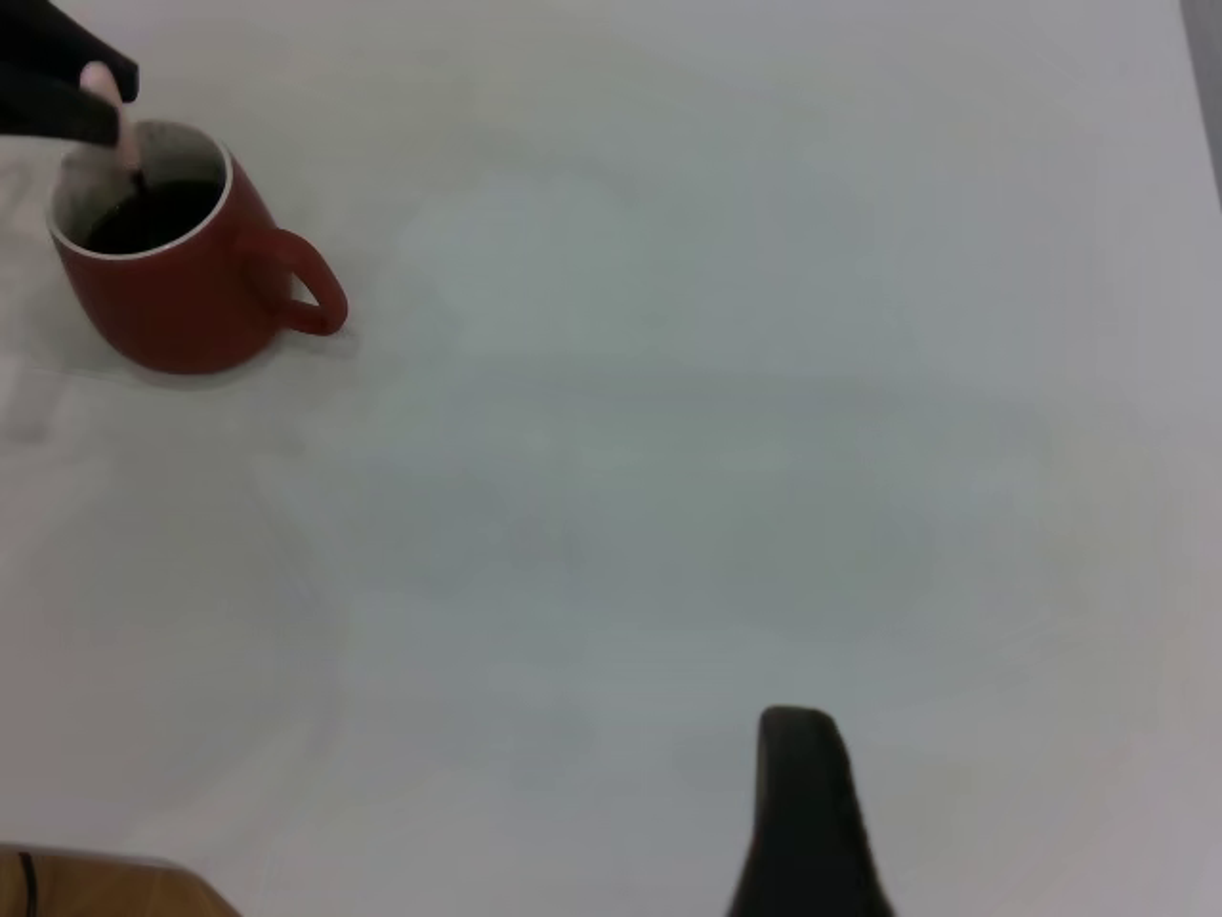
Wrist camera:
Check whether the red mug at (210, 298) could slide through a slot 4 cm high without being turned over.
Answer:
No.
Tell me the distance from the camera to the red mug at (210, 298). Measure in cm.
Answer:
52.4 cm.
